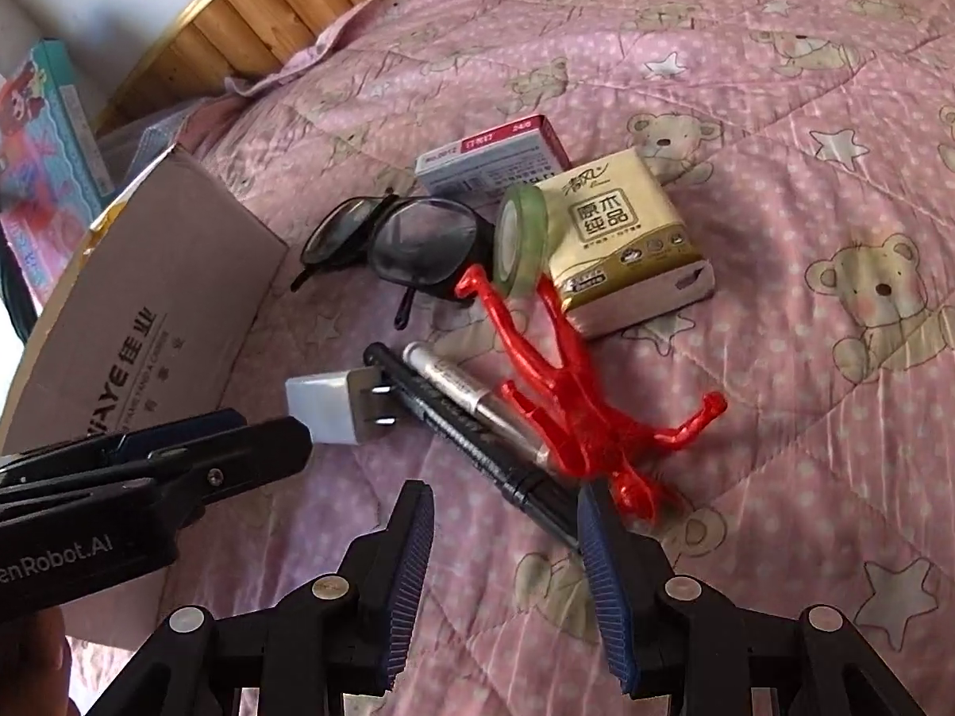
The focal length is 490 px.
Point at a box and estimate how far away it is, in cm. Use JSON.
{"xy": [473, 170], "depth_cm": 22.4}
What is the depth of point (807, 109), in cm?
18.5
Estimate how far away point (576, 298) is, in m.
0.165
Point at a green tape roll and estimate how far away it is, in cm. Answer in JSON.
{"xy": [521, 252], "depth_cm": 18.1}
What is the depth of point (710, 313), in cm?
16.4
